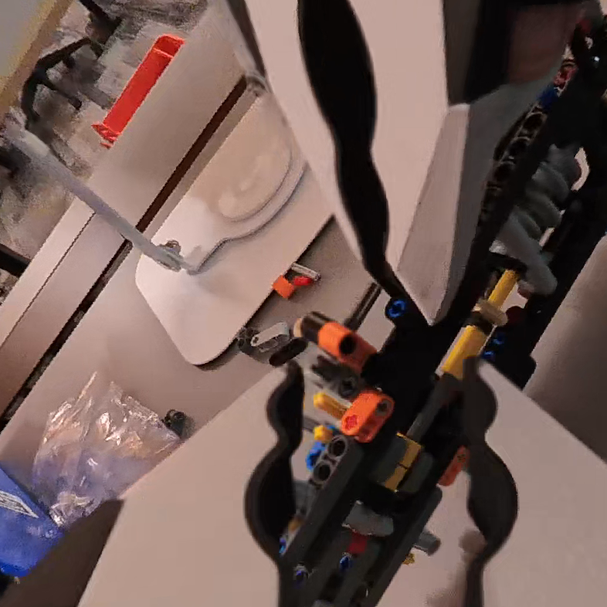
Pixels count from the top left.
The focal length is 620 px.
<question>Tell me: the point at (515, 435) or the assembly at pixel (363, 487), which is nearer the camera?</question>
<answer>the point at (515, 435)</answer>
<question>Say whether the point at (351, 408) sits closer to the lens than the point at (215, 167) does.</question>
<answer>yep</answer>
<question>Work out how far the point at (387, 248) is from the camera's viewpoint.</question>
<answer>15.0 centimeters</answer>
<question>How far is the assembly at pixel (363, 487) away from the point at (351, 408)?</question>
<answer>2.3 centimeters</answer>
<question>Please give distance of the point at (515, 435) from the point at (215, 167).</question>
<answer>42.5 centimeters</answer>
